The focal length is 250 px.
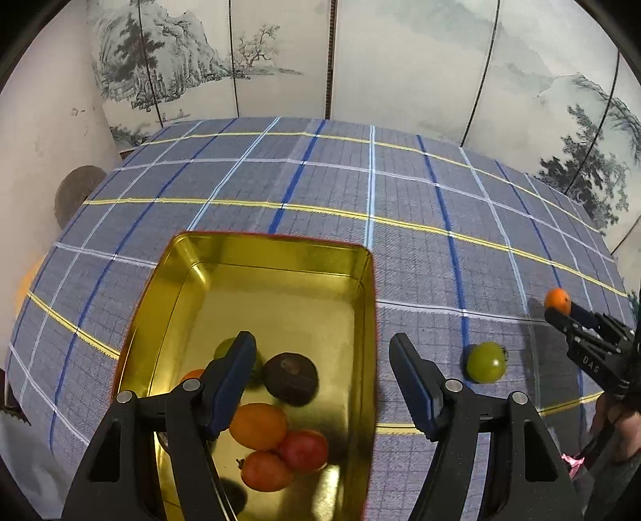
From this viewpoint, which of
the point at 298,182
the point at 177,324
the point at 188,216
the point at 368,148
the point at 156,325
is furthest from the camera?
the point at 368,148

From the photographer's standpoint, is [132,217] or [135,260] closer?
[135,260]

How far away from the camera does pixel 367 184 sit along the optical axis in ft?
1.05

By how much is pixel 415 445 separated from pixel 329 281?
0.16m

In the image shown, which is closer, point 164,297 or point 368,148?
point 164,297

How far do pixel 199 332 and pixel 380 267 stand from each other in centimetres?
18.1

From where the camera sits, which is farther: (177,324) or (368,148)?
(368,148)

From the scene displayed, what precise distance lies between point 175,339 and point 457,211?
37.1 centimetres

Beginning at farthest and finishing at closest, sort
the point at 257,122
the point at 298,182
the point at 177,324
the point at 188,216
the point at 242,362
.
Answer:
the point at 257,122
the point at 298,182
the point at 188,216
the point at 177,324
the point at 242,362

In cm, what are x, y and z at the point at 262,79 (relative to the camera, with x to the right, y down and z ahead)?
(-23.1, -75.0, 72.6)

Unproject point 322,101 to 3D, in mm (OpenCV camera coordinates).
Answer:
(5, -581, 697)

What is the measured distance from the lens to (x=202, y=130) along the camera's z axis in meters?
0.44

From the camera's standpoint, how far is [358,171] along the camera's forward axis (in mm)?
339

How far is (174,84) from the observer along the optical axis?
2.514 feet

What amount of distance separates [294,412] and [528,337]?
25.4 centimetres

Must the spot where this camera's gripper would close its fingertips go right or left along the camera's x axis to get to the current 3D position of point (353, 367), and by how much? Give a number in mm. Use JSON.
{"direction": "right", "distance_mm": 26}

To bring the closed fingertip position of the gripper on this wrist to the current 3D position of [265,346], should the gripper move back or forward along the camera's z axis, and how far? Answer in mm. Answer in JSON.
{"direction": "forward", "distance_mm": 58}

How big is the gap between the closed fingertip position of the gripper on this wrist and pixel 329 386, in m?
0.07

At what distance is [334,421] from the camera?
157 millimetres

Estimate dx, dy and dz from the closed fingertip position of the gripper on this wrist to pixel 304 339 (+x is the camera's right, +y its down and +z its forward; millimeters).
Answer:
(-14, 21, 63)

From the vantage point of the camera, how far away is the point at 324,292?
0.22m

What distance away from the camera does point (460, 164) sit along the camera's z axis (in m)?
0.39

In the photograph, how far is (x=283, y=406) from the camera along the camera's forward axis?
162mm

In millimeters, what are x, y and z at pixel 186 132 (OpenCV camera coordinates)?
(-313, -321, 441)

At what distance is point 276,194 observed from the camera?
0.30 meters

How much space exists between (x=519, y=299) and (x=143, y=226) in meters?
0.49

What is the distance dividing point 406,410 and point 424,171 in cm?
35.0
